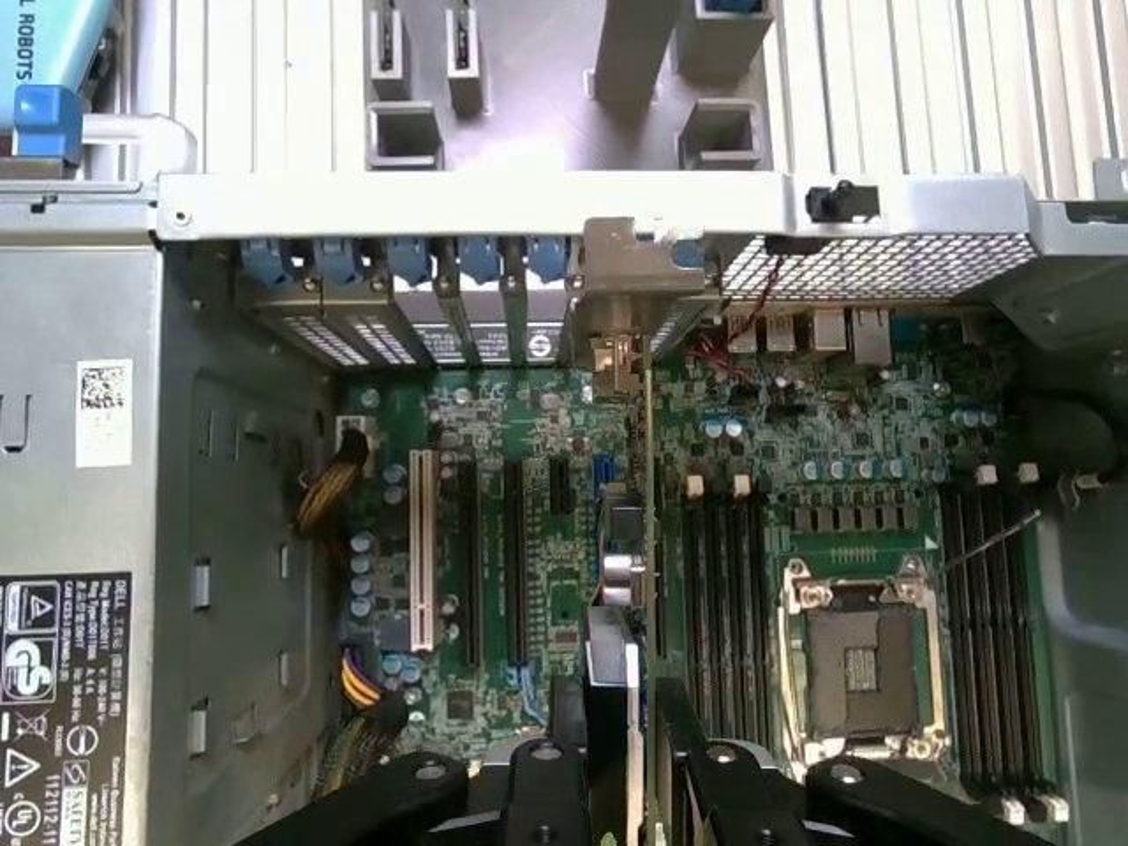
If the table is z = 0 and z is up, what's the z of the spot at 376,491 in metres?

0.00

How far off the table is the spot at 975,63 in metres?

0.00

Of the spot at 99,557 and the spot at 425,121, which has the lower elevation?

spot at 425,121

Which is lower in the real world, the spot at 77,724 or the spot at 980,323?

spot at 980,323

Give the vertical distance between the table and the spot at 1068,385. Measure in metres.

0.04

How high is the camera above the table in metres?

0.32

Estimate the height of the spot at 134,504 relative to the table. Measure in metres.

0.15

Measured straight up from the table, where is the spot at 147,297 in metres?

0.15

